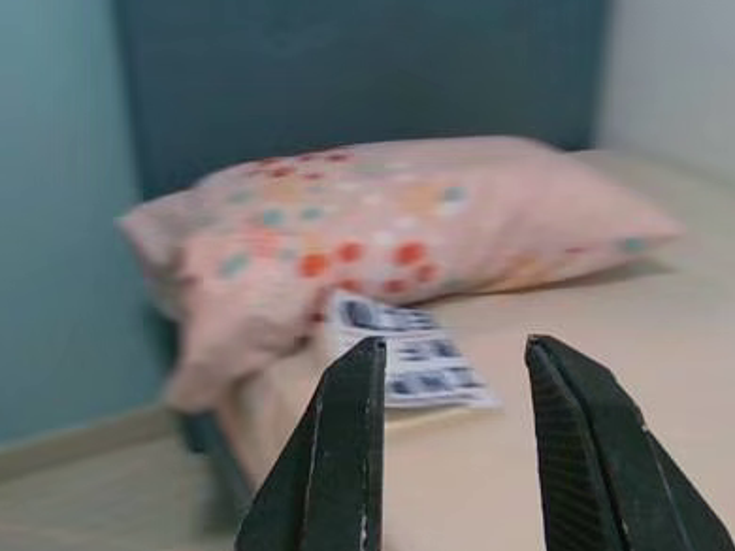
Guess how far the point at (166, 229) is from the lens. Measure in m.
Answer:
0.937 metres.
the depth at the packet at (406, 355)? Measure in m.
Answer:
0.752 metres.
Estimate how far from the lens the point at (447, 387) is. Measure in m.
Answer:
0.707 metres.
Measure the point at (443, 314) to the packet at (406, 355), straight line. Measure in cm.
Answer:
10.2 centimetres.
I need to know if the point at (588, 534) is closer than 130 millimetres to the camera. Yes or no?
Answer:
Yes.
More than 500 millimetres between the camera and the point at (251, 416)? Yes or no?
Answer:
Yes.
